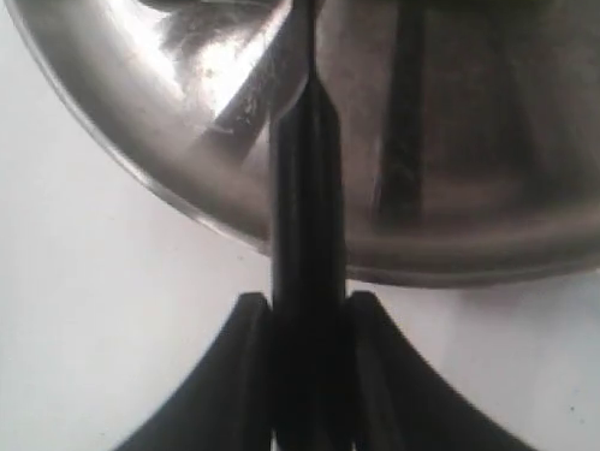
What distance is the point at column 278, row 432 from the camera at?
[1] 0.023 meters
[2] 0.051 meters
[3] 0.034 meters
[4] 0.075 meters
[4] 0.075 meters
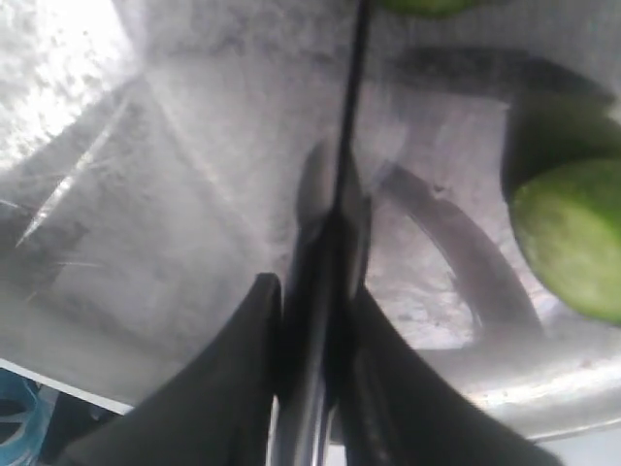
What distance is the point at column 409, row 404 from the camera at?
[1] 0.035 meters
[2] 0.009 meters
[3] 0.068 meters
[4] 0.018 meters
[3] 0.068 meters
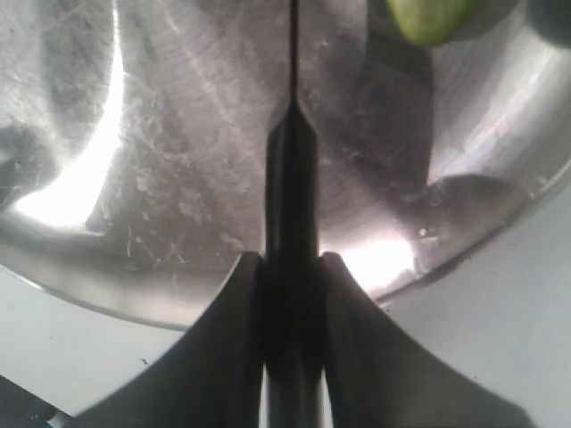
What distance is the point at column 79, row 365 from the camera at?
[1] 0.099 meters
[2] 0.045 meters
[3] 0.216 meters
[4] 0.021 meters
[3] 0.216 meters
